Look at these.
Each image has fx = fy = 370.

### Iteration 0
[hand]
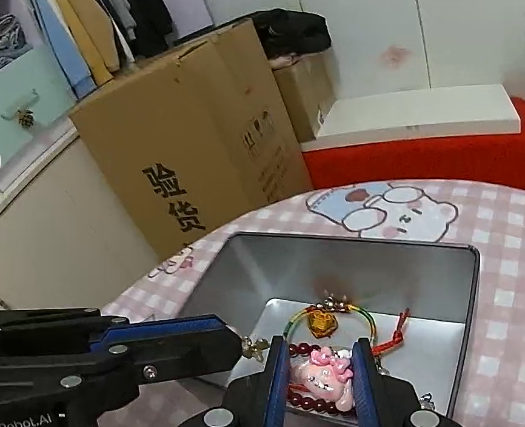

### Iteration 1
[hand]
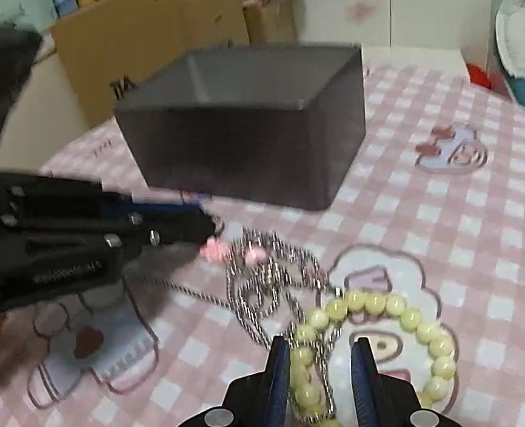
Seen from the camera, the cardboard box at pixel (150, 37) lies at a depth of 78.5 cm.
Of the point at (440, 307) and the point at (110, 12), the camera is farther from the point at (110, 12).
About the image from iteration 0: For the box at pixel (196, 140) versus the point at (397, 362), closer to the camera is the point at (397, 362).
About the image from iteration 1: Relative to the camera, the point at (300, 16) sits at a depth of 131.2 cm.
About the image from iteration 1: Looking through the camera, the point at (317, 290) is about 17.0 cm away.
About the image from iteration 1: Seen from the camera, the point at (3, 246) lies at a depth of 11.0 cm.
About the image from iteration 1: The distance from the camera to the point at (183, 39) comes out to 77.6 cm.
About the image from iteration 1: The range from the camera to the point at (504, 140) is 22.7 cm.
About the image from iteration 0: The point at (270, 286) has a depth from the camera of 25.1 cm.
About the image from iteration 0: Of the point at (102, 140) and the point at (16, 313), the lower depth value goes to the point at (16, 313).
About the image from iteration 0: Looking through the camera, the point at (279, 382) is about 9.3 cm away.
